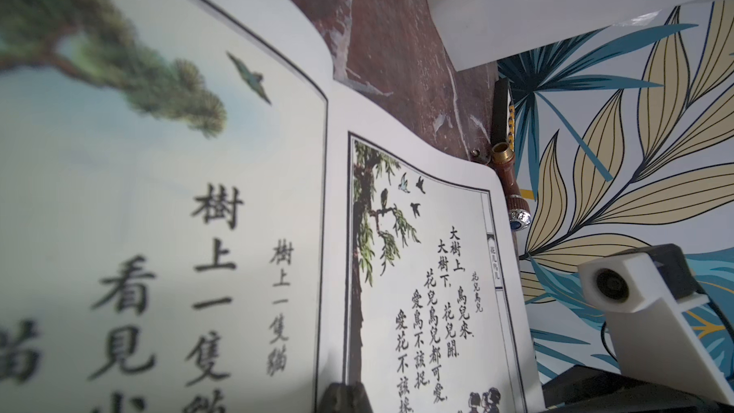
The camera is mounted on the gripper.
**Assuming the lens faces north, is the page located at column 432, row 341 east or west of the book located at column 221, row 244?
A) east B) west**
A) east

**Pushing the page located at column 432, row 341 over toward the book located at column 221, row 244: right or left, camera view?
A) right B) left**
B) left

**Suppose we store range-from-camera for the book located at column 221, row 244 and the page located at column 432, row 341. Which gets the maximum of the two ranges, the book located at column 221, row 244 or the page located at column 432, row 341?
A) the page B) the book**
A) the page

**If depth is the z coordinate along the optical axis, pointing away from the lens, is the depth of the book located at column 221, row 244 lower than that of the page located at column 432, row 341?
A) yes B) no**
A) yes

